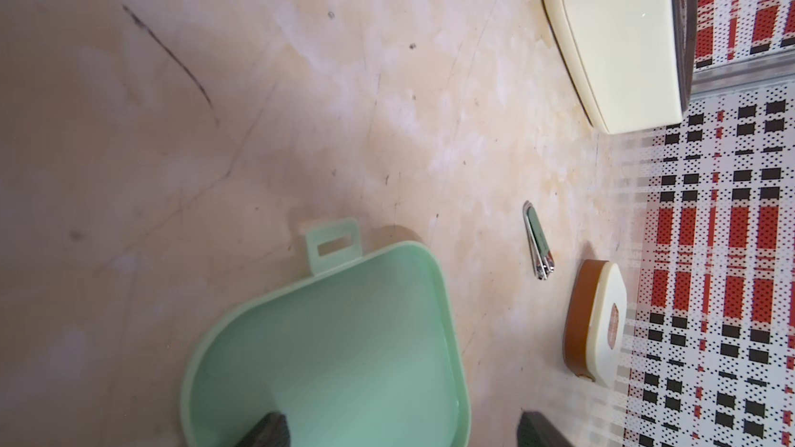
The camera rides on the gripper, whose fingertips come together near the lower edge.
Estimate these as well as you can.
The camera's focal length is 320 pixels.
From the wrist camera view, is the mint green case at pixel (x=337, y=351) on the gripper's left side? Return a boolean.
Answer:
true
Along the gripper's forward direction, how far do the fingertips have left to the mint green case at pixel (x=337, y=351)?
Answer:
2.5cm
